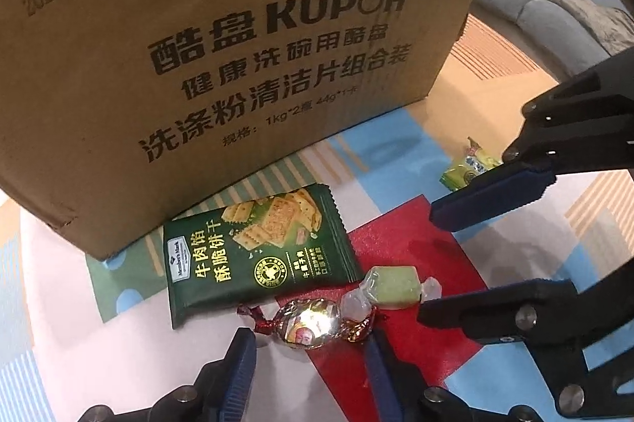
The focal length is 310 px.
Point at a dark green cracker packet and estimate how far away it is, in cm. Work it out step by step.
Position in the image: (258, 248)
Endpoints: (165, 275), (345, 230)
Size in pixels = √((345 − 165)² + (275 − 230)²) = 186 px
Real size ≈ 8.5 cm
Depth = focal length × real size / size in pixels = 310 × 8.5 / 186 = 14.2 cm
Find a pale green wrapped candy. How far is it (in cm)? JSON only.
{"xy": [392, 287], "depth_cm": 13.3}
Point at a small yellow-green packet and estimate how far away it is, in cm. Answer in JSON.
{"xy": [468, 166], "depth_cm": 15.7}
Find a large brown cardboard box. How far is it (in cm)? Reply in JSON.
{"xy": [213, 41], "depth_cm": 7.5}
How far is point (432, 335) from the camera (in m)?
0.136
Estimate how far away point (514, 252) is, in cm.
15.3
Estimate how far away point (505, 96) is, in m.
0.205
